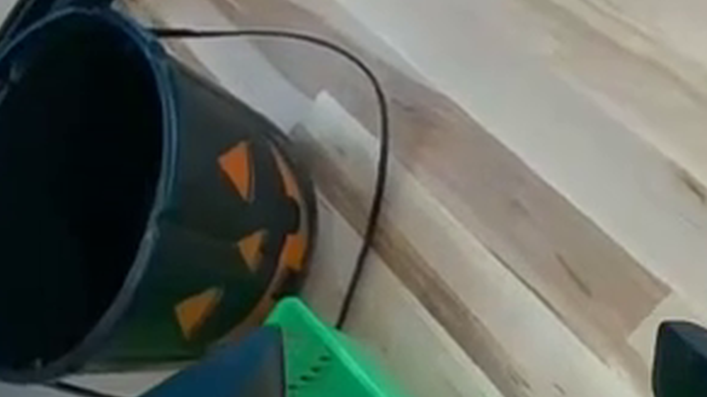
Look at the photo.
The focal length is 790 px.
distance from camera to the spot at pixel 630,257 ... 34.6 centimeters
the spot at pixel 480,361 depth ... 37.5 centimeters
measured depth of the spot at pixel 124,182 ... 49.2 centimeters
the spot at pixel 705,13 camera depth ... 35.4 centimeters
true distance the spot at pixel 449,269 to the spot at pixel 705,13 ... 17.2 centimeters
